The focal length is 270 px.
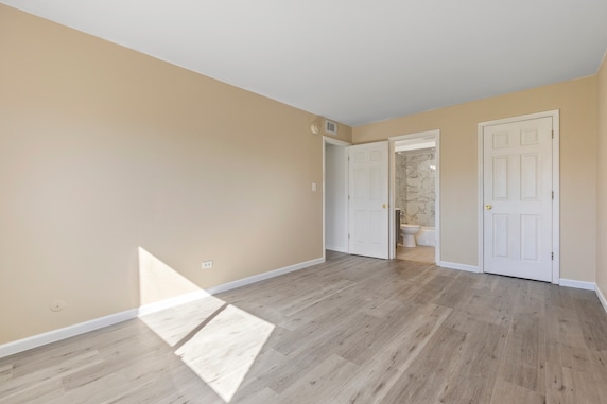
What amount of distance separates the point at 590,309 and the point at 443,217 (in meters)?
1.90

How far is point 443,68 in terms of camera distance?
9.35 ft

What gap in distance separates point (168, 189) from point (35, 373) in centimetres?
165

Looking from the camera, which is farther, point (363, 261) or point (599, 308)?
point (363, 261)

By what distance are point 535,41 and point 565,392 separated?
108 inches

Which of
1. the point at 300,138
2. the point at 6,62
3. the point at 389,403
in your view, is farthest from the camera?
the point at 300,138

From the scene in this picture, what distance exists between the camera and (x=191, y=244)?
9.68 ft

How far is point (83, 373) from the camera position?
1.74m

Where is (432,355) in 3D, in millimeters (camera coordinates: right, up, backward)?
(908, -1082, -1811)

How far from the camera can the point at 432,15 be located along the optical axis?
2.04 m

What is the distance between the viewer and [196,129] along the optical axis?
3007 millimetres

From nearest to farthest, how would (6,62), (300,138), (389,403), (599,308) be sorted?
1. (389,403)
2. (6,62)
3. (599,308)
4. (300,138)

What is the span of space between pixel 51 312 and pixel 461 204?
4758mm

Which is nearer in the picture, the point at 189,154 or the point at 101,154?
the point at 101,154

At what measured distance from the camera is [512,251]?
137 inches

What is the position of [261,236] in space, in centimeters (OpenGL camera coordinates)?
(-56, -48, -364)

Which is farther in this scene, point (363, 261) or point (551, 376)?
point (363, 261)

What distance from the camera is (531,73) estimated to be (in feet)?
9.69

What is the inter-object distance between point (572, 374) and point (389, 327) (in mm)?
1138

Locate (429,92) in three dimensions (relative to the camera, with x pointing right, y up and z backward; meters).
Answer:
(1.67, 1.44, -3.51)

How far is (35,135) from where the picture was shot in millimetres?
2116

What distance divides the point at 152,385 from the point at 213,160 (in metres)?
2.21

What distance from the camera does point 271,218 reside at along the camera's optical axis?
3.77 meters
